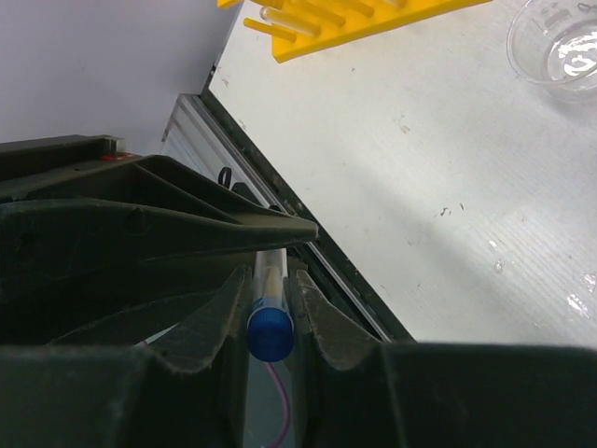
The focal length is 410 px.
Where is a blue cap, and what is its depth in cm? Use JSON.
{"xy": [269, 333], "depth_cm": 10.6}
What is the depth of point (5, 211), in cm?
9.2
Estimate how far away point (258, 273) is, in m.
0.15
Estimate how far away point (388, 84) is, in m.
0.38
